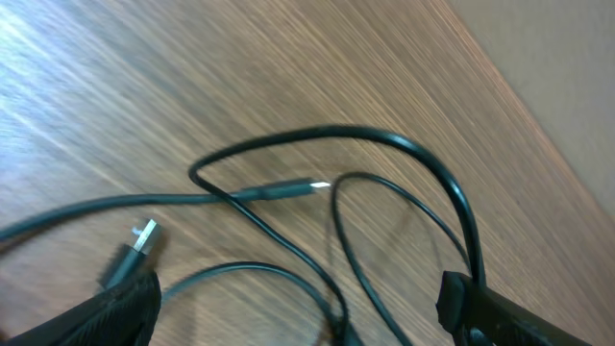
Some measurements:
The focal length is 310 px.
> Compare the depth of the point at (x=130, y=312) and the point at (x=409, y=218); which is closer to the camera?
The point at (x=130, y=312).
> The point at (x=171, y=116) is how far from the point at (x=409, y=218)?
15.3 cm.
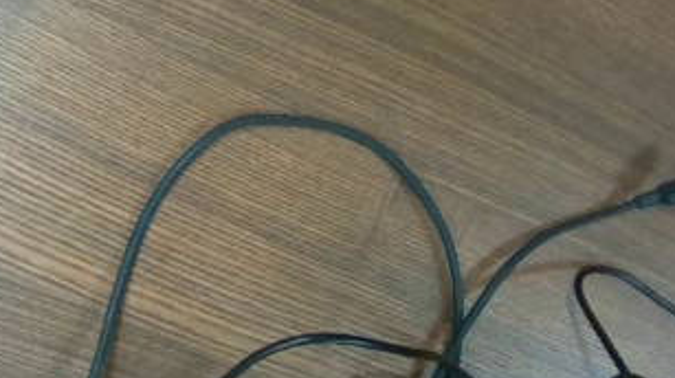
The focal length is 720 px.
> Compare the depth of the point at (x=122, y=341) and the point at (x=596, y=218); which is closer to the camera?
The point at (x=122, y=341).
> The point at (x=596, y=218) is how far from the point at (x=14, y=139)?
25.6 cm.
